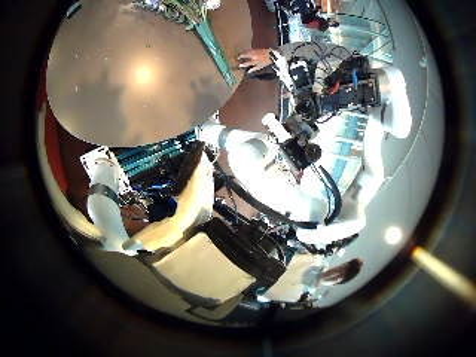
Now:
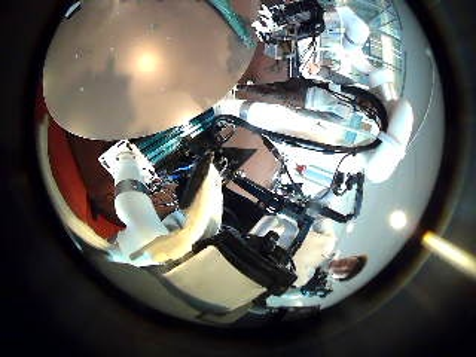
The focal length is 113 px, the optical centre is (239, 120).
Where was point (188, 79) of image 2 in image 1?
[170, 101]
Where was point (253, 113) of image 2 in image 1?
[231, 140]
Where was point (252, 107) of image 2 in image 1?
[230, 134]
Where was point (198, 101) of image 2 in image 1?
[178, 123]
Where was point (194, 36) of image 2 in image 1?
[182, 61]
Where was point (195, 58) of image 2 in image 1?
[180, 82]
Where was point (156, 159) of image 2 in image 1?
[133, 173]
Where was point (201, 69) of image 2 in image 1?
[185, 92]
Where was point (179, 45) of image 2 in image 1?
[167, 67]
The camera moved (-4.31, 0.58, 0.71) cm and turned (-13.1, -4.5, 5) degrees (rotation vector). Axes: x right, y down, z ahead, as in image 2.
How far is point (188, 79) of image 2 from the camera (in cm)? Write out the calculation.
Match in image 1: (170, 101)
Lens distortion: too large to triangulate
Estimated depth ≈ 28.9 cm
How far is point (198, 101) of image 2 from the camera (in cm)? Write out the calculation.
Match in image 1: (178, 123)
Lens distortion: too large to triangulate
Estimated depth ≈ 33.3 cm
